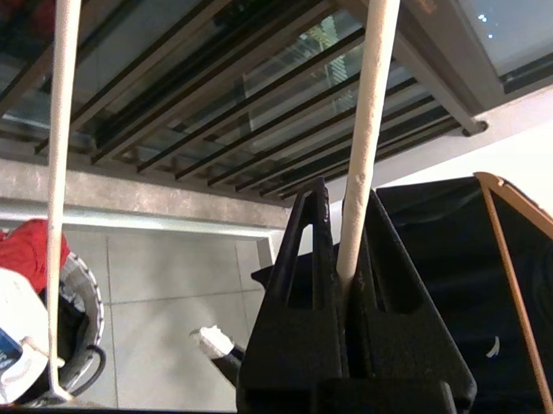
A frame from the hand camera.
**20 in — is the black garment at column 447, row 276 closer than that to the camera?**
no

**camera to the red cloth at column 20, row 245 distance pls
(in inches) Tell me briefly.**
Around 33.3 in.

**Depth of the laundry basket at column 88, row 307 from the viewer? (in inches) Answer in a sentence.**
The camera is 37.7 in from the laundry basket at column 88, row 307.

